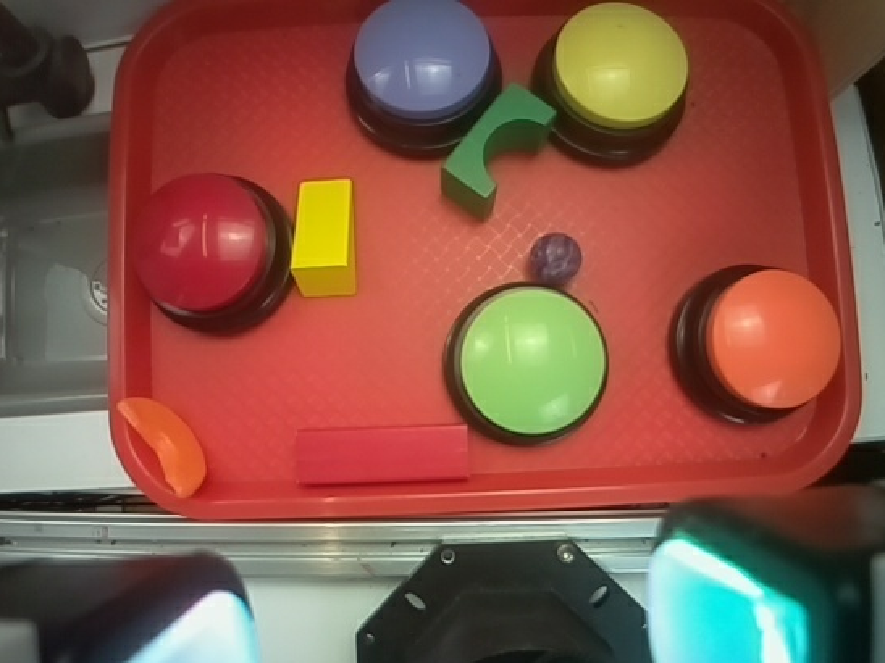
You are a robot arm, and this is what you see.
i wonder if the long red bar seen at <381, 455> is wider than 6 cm nope
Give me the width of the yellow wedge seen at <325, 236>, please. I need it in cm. Somewhere near 3.2 cm.
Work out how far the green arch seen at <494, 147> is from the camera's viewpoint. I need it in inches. Its depth is about 11.1 in.
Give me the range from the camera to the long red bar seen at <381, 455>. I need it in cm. Roughly 27.6 cm.
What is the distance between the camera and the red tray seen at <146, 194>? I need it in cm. Approximately 29.3 cm.
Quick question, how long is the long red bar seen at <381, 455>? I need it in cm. It comes to about 9.0 cm.
